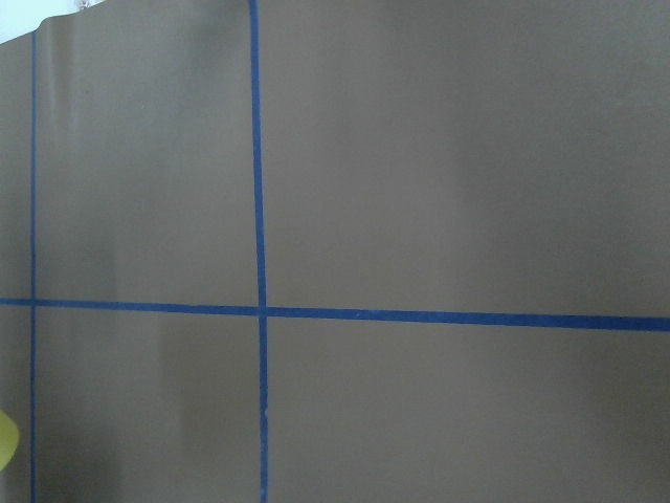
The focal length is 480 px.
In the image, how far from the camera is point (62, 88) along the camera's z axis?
0.67m

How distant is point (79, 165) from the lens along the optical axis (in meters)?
0.65

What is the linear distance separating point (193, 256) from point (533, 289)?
1.182ft

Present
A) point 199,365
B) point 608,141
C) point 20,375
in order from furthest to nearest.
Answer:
point 20,375 > point 199,365 > point 608,141

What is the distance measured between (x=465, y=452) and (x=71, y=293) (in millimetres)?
535

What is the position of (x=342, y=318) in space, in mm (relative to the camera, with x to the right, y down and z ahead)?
(7, 65, 460)

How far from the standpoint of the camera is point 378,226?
1.461 feet

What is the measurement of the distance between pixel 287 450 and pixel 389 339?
161 mm

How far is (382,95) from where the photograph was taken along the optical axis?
1.467 feet

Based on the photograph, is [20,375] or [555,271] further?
[20,375]

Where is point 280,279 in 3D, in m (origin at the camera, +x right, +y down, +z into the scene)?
(-0.056, 0.030, 0.494)

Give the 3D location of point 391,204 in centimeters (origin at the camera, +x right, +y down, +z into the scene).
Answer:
(5.1, -4.1, 44.0)

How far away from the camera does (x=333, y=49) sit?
0.47 m

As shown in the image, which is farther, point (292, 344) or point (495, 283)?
point (292, 344)

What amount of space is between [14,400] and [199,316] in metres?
0.38

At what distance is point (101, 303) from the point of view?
620mm

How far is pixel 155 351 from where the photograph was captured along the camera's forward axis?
572 millimetres

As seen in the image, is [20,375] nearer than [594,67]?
No

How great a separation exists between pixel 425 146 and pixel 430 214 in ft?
0.20

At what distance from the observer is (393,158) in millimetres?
441

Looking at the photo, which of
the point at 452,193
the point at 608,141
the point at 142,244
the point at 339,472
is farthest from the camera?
the point at 142,244

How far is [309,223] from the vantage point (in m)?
0.48

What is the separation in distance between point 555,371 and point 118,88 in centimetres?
59.0
